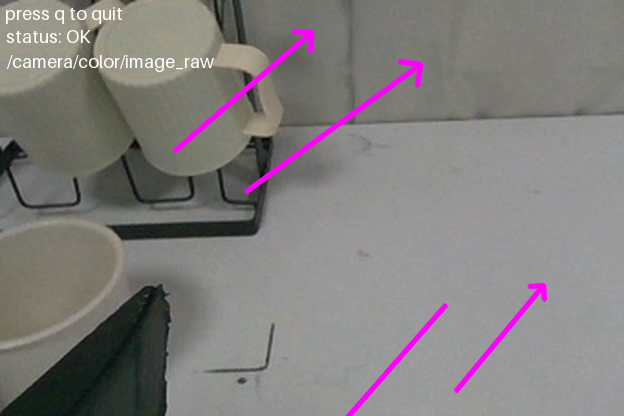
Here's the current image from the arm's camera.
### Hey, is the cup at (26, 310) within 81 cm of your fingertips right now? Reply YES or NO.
YES

